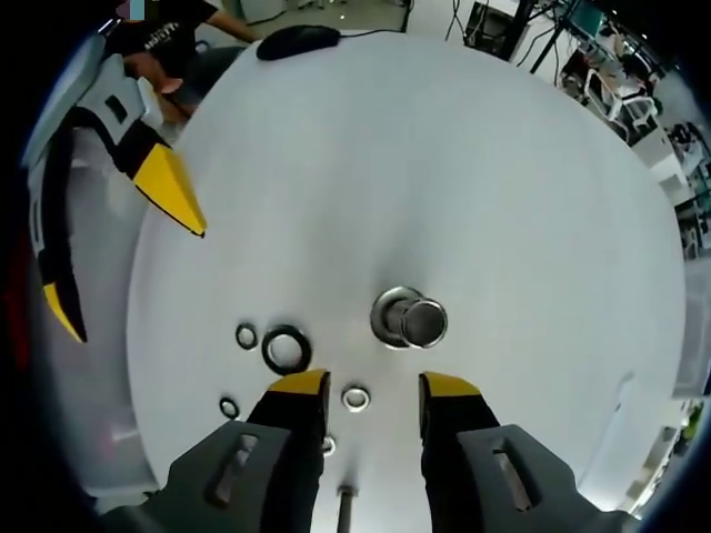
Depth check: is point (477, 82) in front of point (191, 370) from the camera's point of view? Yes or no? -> No.
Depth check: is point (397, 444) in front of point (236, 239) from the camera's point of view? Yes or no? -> Yes.
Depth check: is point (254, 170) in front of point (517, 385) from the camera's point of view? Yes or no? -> No.
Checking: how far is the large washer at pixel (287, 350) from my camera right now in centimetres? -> The large washer at pixel (287, 350) sits 14 centimeters from the camera.
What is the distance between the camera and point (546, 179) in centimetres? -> The distance from the camera to point (546, 179) comes out to 16 centimeters.
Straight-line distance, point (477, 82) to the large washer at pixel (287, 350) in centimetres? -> The distance from point (477, 82) to the large washer at pixel (287, 350) is 32 centimeters.
